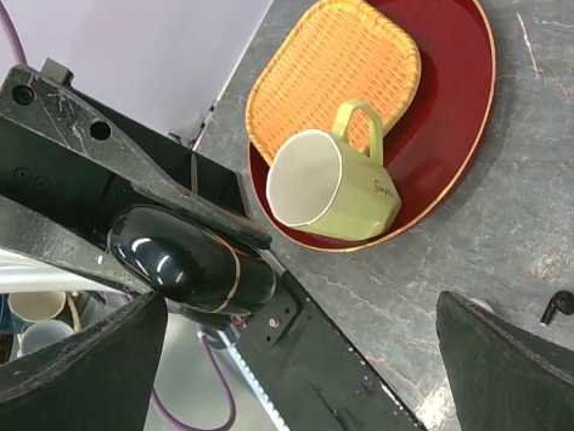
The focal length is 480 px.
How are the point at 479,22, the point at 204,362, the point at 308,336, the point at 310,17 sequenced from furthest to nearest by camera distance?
the point at 204,362 → the point at 310,17 → the point at 308,336 → the point at 479,22

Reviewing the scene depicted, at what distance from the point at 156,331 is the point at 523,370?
0.324 feet

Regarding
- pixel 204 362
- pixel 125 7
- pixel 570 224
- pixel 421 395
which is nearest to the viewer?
pixel 570 224

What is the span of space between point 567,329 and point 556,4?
269 mm

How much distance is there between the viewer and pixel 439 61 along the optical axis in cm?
46.0

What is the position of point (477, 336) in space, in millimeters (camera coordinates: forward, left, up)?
(111, -46, -29)

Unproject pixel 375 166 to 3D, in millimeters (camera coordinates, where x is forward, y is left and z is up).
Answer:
(414, -77, 43)

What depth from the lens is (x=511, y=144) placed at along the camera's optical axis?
1.297ft

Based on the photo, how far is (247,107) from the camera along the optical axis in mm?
592

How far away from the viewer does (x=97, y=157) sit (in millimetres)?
183

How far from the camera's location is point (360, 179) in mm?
383

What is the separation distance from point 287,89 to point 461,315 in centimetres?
48.4

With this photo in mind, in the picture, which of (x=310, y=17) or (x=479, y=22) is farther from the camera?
(x=310, y=17)

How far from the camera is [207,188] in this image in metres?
0.22

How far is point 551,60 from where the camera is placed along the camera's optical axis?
0.39 m

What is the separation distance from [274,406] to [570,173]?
0.36m

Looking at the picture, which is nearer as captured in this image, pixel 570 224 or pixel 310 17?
pixel 570 224

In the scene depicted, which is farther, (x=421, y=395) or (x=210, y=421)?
(x=210, y=421)

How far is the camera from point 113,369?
108 millimetres

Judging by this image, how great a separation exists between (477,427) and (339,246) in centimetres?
35.6

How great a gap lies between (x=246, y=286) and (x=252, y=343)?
42.6cm

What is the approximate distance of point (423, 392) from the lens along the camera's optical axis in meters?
0.40

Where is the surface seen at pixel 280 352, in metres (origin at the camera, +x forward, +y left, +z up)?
(0.517, 0.007, -0.150)
